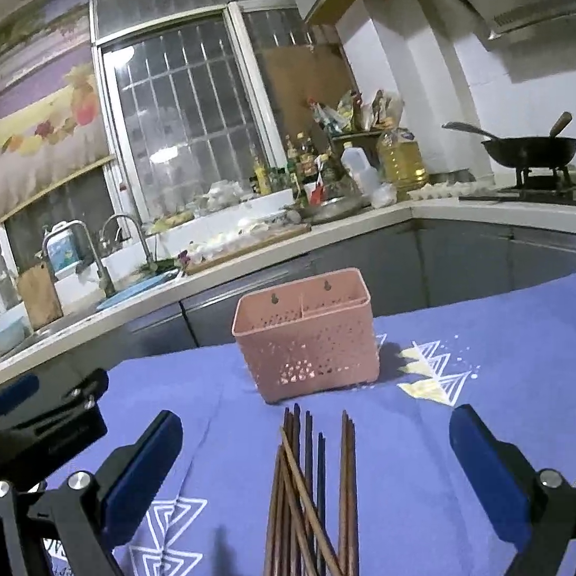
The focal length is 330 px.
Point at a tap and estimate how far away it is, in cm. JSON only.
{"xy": [107, 286], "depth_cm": 105.3}
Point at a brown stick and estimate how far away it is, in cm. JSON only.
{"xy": [310, 510], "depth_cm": 24.3}
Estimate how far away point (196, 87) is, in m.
1.262
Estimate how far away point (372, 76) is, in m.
1.159
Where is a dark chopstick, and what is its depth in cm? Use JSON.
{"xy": [310, 424], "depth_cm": 35.4}
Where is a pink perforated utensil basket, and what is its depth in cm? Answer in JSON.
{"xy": [304, 336], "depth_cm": 37.9}
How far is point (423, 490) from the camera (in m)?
0.239
